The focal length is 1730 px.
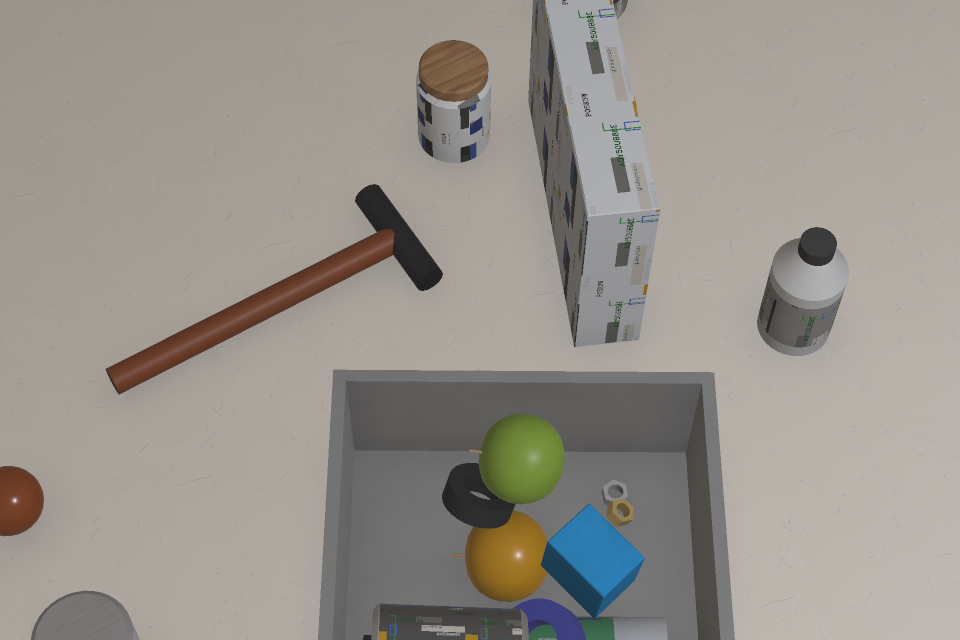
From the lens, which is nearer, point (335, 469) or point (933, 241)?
point (335, 469)

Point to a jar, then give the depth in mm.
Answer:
[453,101], 1539 mm

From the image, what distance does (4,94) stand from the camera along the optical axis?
1660mm

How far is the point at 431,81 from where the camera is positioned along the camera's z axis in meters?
1.535

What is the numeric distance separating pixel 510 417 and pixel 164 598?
0.322 meters

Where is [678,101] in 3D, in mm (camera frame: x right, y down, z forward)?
(190, -210, 1660)

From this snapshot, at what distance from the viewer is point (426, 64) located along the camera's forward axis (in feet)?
5.070

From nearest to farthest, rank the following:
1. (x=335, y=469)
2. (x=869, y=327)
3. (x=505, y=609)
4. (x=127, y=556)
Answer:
1. (x=505, y=609)
2. (x=335, y=469)
3. (x=127, y=556)
4. (x=869, y=327)

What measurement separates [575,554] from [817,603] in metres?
0.232

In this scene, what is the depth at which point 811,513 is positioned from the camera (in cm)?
143.2

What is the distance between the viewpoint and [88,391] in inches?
58.60

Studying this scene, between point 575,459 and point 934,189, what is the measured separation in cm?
44.4

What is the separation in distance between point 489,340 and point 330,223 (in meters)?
0.191

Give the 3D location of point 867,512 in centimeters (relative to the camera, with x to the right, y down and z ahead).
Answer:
(32.1, 15.9, 143.2)

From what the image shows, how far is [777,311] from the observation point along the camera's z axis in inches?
57.87

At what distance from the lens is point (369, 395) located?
1376mm

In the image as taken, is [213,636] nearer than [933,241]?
Yes

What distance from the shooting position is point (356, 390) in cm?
137.0
